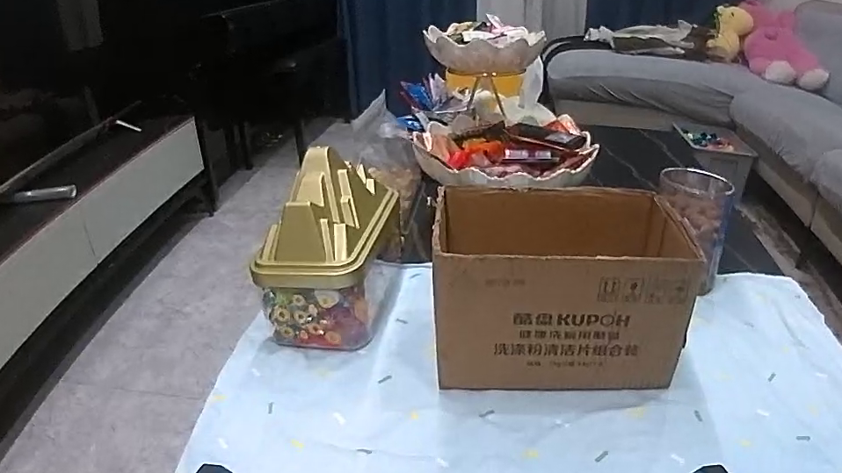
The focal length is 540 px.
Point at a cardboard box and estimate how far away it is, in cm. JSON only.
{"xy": [562, 290], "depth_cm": 44.9}
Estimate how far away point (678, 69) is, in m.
1.942
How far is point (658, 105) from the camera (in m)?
1.951
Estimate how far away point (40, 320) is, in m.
1.035
